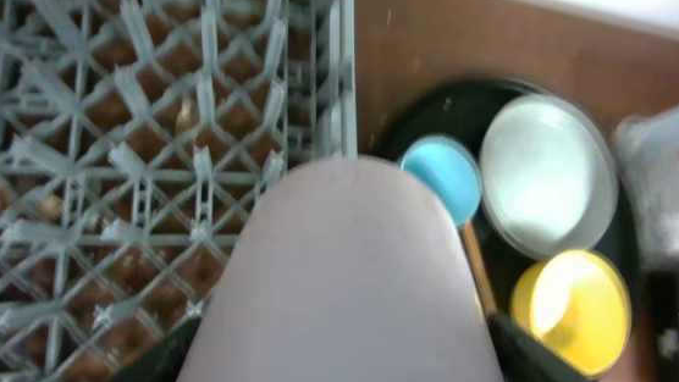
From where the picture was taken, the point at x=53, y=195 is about 323 mm away.
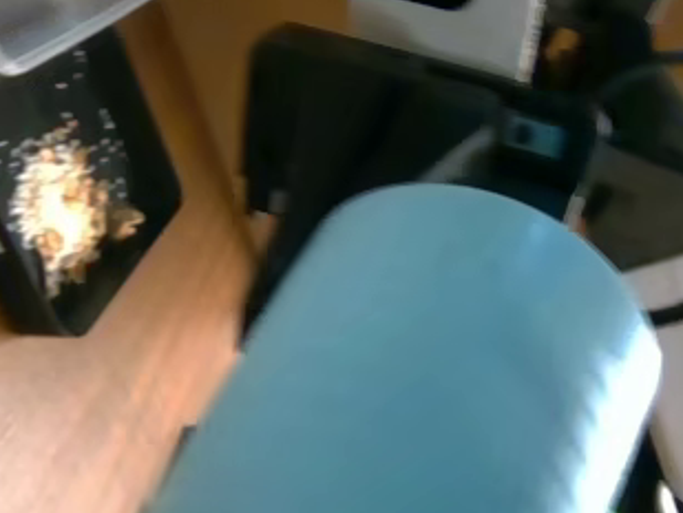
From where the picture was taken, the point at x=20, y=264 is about 479 mm away.
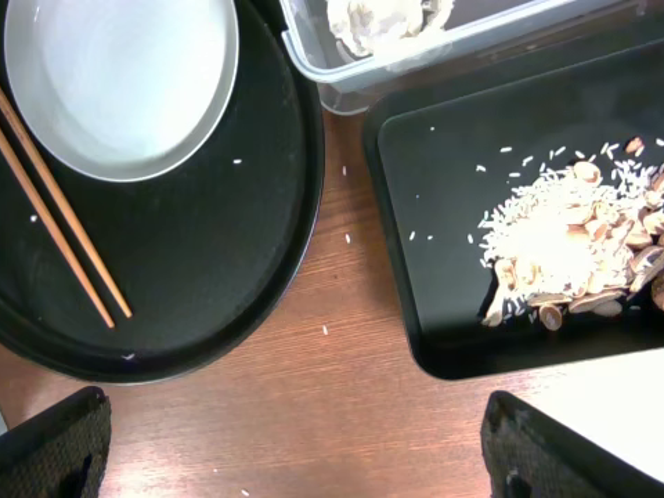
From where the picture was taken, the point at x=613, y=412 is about 328 mm away.
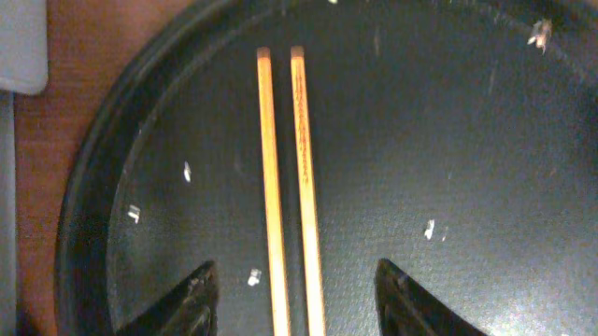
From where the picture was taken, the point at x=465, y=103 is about 185 mm away.
